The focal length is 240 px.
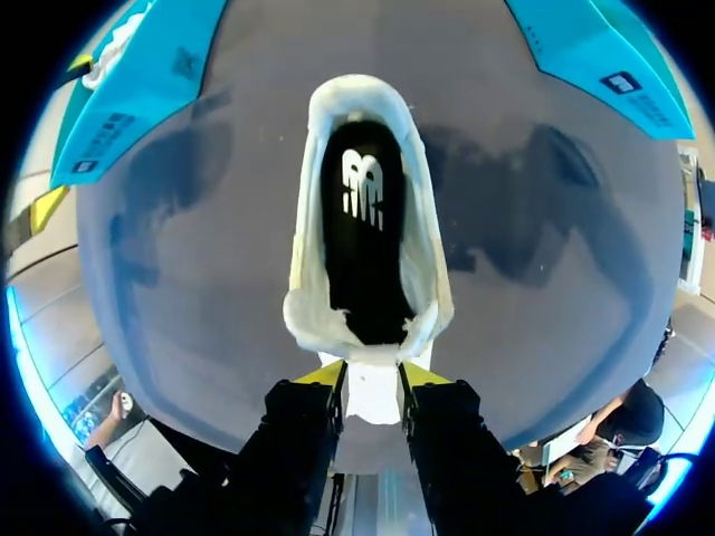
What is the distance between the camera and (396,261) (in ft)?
0.573

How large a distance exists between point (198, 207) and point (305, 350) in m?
0.206

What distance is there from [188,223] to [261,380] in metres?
0.220

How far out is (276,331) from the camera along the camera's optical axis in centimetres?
24.3

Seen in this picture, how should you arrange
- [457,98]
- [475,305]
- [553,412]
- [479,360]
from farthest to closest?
[553,412]
[479,360]
[475,305]
[457,98]

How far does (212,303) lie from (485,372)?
348 mm

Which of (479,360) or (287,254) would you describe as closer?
(287,254)

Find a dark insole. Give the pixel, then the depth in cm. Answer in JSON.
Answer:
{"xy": [363, 223], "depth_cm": 16.8}

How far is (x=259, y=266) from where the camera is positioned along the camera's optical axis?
22.1 cm

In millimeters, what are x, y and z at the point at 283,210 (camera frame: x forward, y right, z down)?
(204, -85, -60)

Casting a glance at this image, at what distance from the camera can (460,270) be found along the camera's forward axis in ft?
0.714

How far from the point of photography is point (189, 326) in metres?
0.249

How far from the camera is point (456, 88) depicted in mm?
164

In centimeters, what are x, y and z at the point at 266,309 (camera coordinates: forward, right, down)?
(23.5, -11.6, 3.8)

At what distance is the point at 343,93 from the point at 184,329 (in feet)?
1.144

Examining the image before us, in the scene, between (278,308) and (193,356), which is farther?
(193,356)

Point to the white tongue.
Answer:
[371, 395]

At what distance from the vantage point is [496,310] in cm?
23.0

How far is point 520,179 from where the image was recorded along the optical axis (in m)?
0.188
